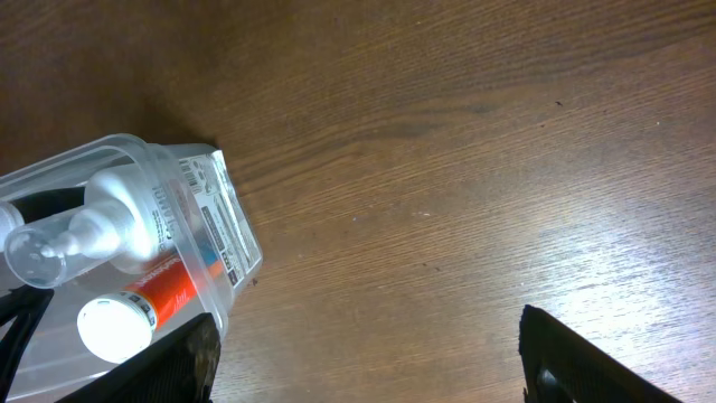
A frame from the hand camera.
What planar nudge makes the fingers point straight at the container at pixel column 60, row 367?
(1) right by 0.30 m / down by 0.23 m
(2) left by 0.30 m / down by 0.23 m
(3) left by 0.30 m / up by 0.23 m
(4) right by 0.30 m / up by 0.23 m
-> 2
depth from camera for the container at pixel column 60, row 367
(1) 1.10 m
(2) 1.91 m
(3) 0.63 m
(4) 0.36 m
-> 4
